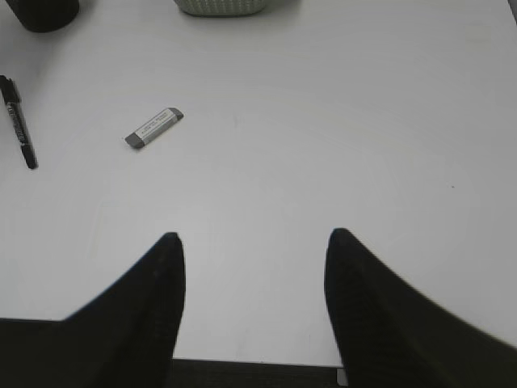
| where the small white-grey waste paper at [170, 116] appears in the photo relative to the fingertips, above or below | Above |
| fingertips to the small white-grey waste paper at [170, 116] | 32 cm |
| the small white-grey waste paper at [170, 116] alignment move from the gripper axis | Left 8 cm; down 4 cm |
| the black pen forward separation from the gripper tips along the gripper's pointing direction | 35 cm |
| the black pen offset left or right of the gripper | Left 26 cm |
